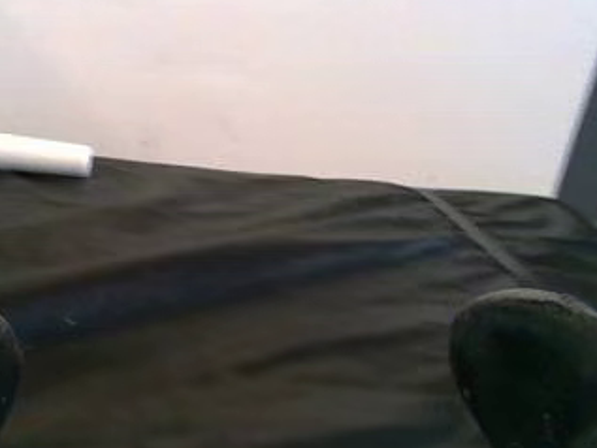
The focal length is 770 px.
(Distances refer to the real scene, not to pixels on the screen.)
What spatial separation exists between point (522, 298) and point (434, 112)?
711 mm

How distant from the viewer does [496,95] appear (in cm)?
80.1

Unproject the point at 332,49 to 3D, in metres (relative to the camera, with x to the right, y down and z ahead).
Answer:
(0.030, -0.164, 0.740)

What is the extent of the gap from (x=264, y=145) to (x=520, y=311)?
2.187ft

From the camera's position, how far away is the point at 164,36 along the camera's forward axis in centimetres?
69.8

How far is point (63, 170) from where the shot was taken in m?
0.570

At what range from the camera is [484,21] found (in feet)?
2.542

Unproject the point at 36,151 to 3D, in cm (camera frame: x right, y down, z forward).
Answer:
(-19.9, -5.6, 56.1)

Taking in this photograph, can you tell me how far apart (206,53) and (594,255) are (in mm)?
369

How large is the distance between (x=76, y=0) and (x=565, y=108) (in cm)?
49.9

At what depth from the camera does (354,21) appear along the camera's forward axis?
2.422 ft

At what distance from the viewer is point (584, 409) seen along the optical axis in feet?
0.260

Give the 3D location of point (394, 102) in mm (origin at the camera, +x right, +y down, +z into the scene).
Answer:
(91, -118, 772)

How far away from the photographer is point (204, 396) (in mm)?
283

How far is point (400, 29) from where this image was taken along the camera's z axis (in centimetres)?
75.2

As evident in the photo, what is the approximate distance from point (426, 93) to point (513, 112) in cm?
9.7

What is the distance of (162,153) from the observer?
28.66 inches

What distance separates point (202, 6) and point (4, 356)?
64.9 cm
